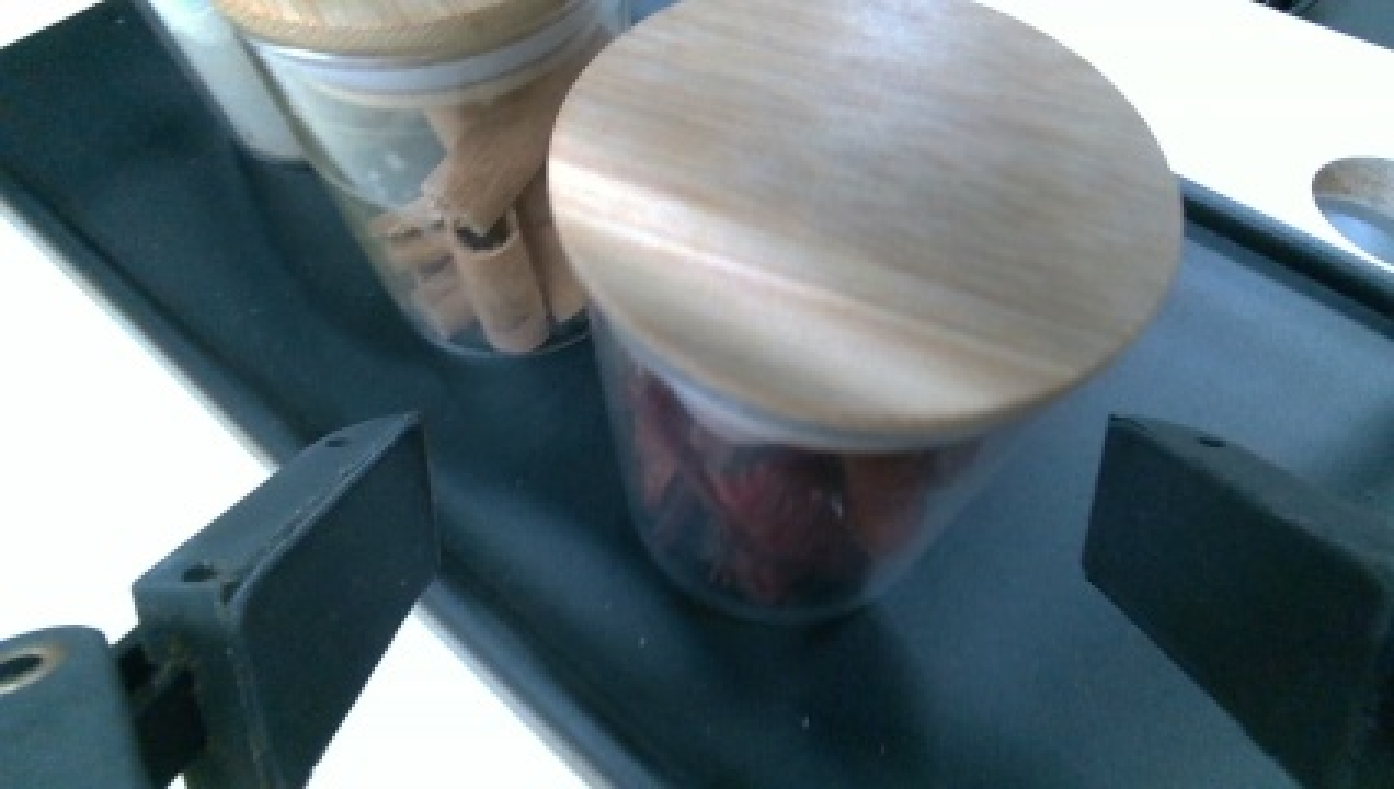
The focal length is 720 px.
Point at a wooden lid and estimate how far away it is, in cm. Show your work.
Position in the image: (869, 202)
Edges: (557, 223), (1178, 223)
Size in the image = 1178 - 557 = 621 px
True size: about 6.5 cm
Distance = focal length * true size / size in the image = 720 * 6.5 / 621 = 7.5 cm
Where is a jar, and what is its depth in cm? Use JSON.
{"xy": [422, 87], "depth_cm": 10.6}
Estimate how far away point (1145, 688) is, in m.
0.13
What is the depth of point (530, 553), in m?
0.14
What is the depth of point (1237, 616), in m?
0.07
